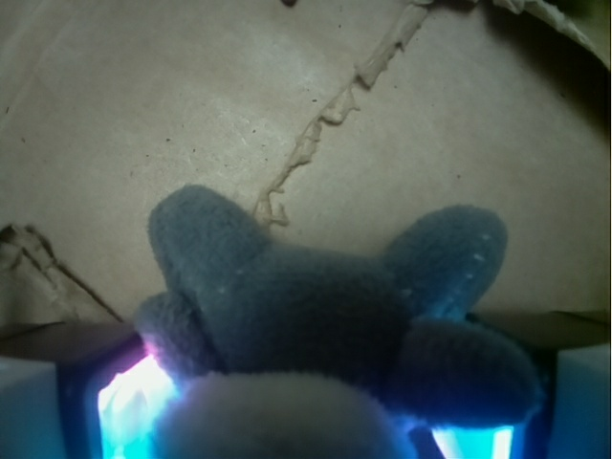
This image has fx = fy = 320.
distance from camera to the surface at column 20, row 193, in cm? 6.2
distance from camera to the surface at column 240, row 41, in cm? 6.7
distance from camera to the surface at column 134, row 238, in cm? 6.3
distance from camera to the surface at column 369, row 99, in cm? 6.7
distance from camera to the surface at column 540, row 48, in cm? 6.8
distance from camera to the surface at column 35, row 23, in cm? 6.4
